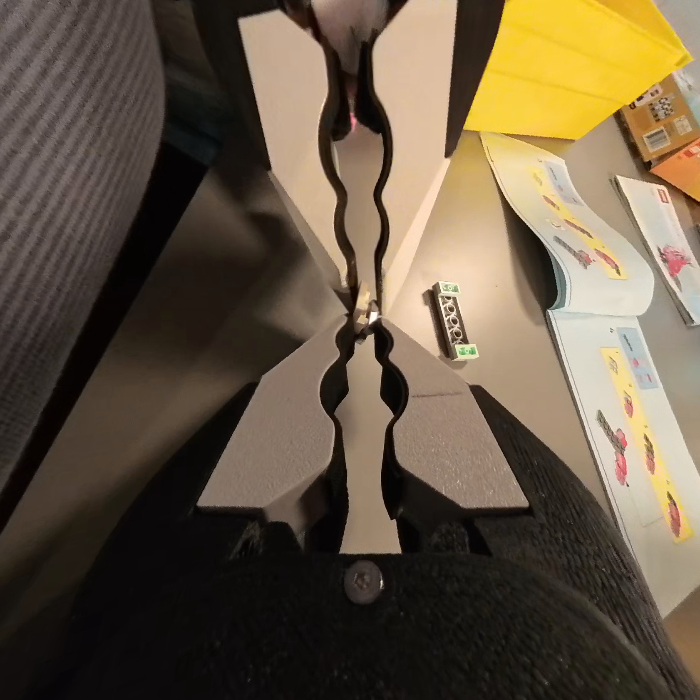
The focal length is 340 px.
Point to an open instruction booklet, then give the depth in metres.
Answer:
[606,331], 0.269 metres

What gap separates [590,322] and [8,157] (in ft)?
1.082

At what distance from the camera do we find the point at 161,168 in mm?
159

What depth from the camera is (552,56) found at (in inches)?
9.05

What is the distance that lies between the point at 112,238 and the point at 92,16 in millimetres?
60

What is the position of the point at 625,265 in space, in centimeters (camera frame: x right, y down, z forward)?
(22.8, -7.0, 26.6)

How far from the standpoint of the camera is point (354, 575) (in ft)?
0.171

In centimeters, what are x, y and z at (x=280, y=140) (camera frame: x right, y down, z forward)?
(-2.3, -7.1, 11.5)

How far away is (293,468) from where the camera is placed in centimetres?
7.3

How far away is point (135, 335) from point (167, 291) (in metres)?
0.022

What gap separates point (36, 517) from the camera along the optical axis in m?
0.105

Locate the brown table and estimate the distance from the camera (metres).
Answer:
[517,367], 0.213 metres

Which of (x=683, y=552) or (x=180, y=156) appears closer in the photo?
(x=180, y=156)

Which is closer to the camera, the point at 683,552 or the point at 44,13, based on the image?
the point at 44,13

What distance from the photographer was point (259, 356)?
0.148m

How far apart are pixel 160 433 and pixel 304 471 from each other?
3.09 inches

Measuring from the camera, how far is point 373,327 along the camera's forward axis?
0.444 ft

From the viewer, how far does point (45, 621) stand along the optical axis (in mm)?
98

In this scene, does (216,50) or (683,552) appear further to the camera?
(683,552)

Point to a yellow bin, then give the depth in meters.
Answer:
(572, 68), 0.252 meters
